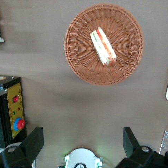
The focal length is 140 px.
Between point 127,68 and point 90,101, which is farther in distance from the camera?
point 90,101

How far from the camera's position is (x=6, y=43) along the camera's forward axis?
23.42 inches

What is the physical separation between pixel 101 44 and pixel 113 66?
0.13 metres

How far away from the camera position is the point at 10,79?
0.58 metres

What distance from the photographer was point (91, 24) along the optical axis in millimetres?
526

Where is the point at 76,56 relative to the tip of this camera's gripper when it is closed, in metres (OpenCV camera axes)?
(-0.029, -0.168, 0.402)

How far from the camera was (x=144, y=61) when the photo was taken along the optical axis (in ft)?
1.80

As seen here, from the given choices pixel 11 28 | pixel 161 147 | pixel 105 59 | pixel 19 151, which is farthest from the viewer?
pixel 161 147

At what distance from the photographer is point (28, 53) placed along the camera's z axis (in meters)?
0.60

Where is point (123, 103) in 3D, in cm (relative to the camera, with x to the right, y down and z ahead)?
(18.4, 9.1, 61.3)

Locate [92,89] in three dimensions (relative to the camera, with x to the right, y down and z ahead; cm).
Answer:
(4.0, 2.6, 61.1)

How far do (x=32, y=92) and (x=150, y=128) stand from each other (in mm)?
593

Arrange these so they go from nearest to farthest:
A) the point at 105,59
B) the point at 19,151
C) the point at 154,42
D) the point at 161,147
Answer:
the point at 19,151 → the point at 105,59 → the point at 154,42 → the point at 161,147

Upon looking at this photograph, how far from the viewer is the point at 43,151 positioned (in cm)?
74.6

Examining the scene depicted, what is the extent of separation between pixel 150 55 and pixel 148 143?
0.44 m

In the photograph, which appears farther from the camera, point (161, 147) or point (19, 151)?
point (161, 147)

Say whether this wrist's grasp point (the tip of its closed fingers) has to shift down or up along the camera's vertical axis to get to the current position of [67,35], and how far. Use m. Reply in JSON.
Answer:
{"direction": "up", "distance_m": 0.232}

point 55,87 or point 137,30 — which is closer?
point 137,30

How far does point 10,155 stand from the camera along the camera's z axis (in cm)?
10.1

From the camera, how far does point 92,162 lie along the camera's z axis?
65.2cm

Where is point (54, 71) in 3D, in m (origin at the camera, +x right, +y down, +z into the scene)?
(-0.130, -0.053, 0.608)

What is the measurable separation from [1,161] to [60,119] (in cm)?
58.8

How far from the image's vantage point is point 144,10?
49.6cm

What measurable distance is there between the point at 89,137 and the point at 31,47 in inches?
19.89

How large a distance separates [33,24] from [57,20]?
100 millimetres

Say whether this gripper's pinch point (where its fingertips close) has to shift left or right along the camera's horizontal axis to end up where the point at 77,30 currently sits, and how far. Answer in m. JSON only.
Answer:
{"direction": "left", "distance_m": 0.026}

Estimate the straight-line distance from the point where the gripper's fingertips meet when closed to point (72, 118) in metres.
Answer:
0.52
